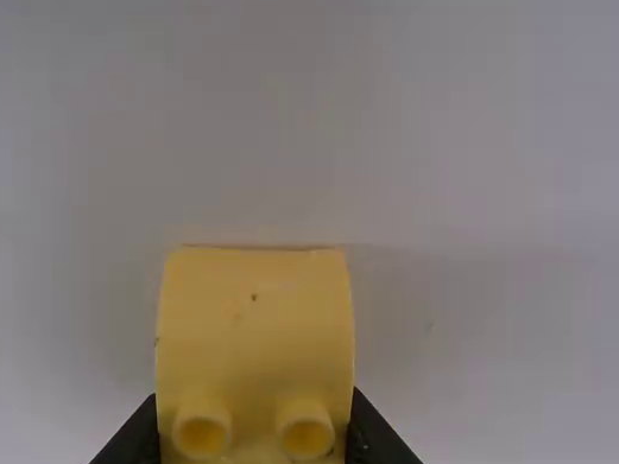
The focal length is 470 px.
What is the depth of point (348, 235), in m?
0.089
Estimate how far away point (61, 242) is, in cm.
8.9
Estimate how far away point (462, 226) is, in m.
0.089
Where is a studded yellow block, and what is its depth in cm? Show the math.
Position in the image: (254, 343)
Endpoints: (156, 388), (352, 388)
Span in pixels = 352 - 156 = 196 px
True span ≈ 3.1 cm
Depth = focal length * true span / span in pixels = 470 * 3.1 / 196 = 7.4 cm
